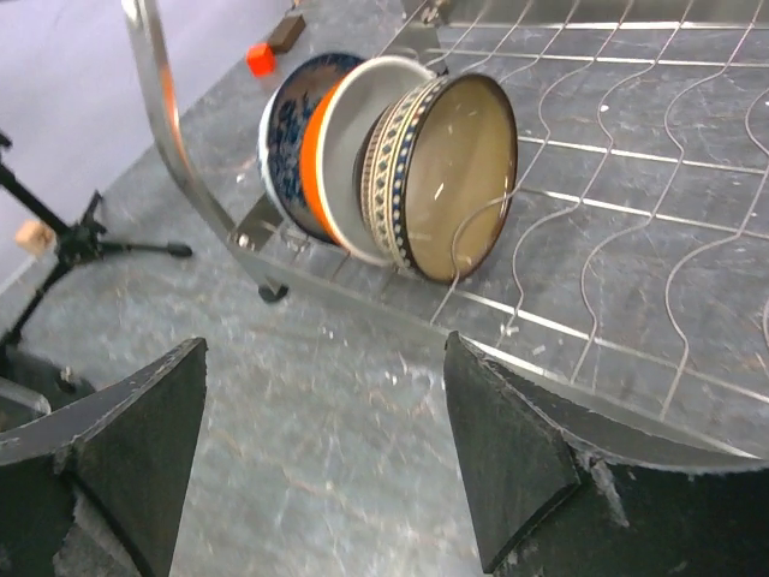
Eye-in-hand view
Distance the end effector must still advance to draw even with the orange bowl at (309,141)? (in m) 0.156 m.
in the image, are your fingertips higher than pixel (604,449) Yes.
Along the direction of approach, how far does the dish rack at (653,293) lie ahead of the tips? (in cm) 10.4 cm.
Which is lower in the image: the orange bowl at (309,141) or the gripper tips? The gripper tips.
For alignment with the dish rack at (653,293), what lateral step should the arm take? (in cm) Right: 18.6 cm.
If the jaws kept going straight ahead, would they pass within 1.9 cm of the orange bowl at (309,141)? No.
